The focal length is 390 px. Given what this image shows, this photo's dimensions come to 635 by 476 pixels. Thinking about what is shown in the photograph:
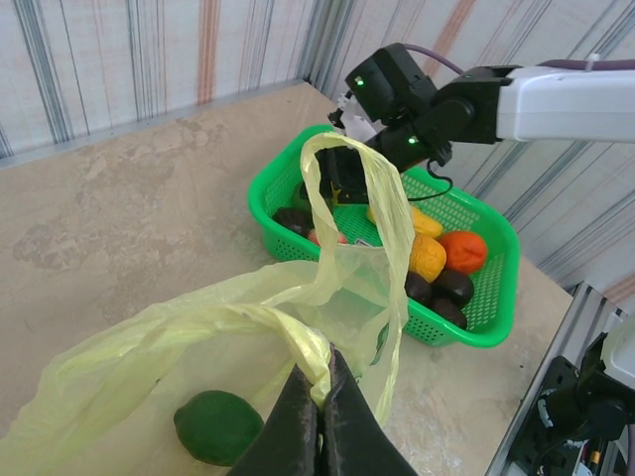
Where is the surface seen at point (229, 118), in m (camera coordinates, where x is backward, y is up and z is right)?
(-0.733, 0.222, -0.159)

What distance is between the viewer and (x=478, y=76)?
14.22 inches

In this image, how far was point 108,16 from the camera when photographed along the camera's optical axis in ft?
1.755

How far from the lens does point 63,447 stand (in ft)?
1.146

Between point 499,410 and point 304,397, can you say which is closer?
point 304,397

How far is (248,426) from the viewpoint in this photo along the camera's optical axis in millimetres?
365

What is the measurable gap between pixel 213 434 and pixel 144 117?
56.2 centimetres

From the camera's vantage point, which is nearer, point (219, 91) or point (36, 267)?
point (36, 267)

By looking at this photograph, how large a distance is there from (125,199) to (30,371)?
0.249m

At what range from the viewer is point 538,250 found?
29.97 inches

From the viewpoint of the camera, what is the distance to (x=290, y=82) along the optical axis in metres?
0.901

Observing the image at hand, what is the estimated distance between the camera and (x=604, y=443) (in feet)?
1.710

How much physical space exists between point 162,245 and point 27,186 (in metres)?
0.200

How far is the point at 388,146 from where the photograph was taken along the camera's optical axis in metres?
0.436

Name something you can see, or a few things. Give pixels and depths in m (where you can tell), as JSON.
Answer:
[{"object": "basket", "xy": [491, 327], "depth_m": 0.477}, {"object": "plastic bag", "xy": [179, 332]}]

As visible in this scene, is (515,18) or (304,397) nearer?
(304,397)

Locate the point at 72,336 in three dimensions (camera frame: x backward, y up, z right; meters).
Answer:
(-0.418, -0.110, -0.263)

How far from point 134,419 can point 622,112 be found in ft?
1.665
